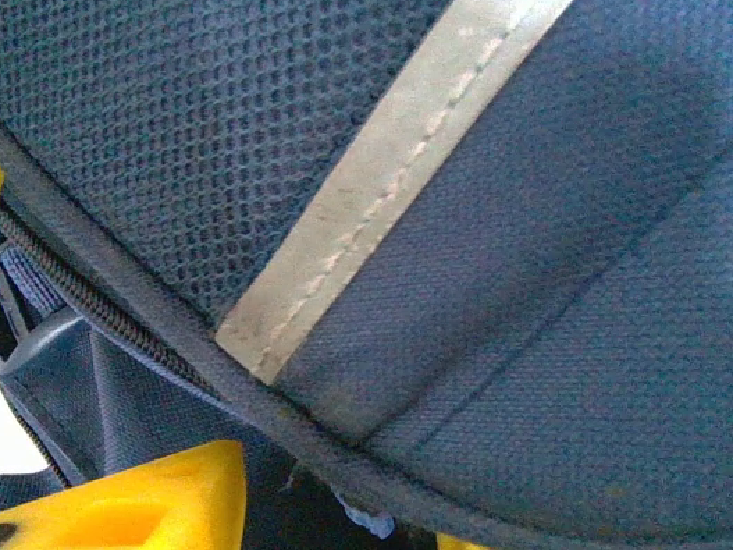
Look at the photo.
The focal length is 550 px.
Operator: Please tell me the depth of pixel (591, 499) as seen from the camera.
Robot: Approximately 2.4 in.
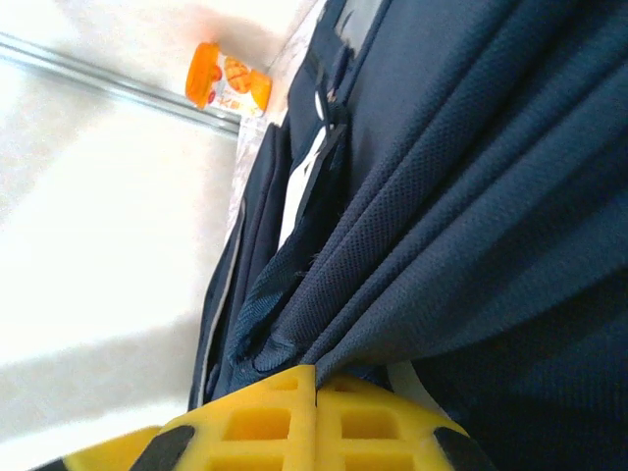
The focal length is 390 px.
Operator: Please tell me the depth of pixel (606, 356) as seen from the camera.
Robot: Approximately 2.9 in.
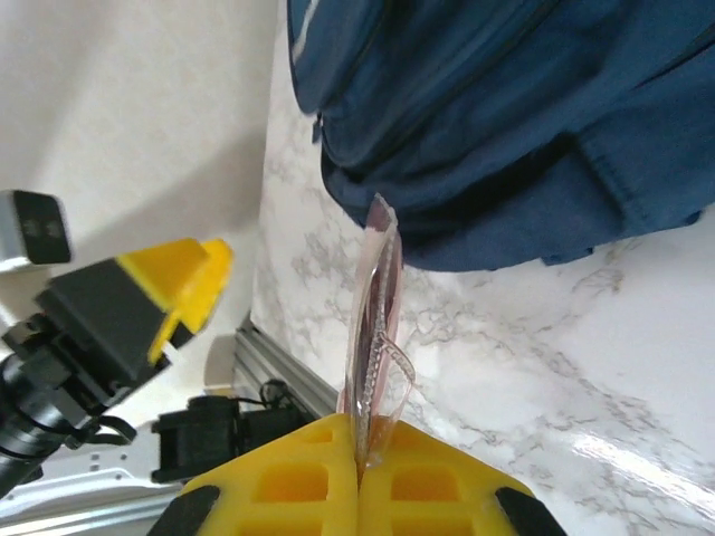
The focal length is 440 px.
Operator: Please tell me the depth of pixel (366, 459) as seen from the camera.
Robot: Approximately 2.8 in.
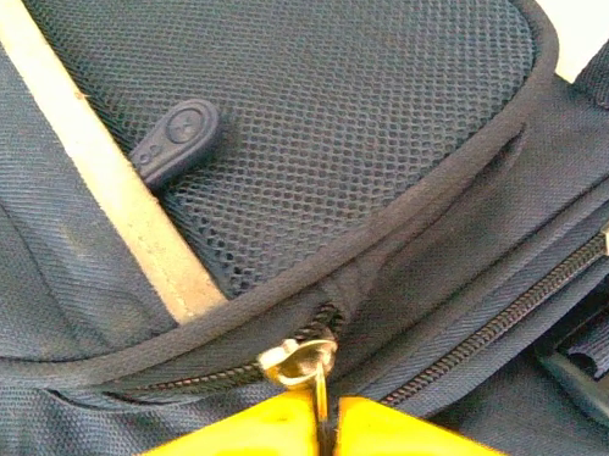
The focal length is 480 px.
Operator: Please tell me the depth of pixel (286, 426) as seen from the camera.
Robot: Approximately 3.0 in.
